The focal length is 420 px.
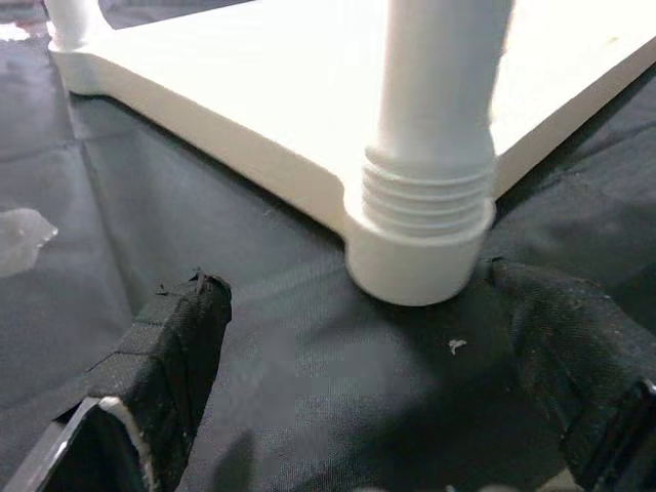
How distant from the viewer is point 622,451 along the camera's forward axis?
0.064 meters

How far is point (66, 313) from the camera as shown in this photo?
0.532 feet

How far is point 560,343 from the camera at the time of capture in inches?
3.02

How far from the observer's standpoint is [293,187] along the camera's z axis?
0.675ft

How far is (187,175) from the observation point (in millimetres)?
235

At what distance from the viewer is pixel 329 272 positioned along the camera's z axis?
0.574ft

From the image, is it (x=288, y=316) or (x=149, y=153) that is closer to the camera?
(x=288, y=316)

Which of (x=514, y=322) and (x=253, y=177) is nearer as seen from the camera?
(x=514, y=322)

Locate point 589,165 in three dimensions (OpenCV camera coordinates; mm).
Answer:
(148, -47, 239)

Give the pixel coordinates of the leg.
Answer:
(431, 191)

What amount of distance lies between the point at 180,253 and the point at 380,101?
114 millimetres

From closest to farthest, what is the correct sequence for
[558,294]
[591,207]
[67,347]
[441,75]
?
[558,294] → [441,75] → [67,347] → [591,207]

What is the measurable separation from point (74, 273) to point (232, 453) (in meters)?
0.112

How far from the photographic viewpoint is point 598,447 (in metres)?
0.067

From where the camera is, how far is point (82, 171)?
24.3 centimetres

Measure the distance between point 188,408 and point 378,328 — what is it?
8.7 cm

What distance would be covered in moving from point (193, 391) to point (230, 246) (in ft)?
0.376

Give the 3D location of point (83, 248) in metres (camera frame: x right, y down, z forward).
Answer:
(-0.114, 0.001, 0.191)
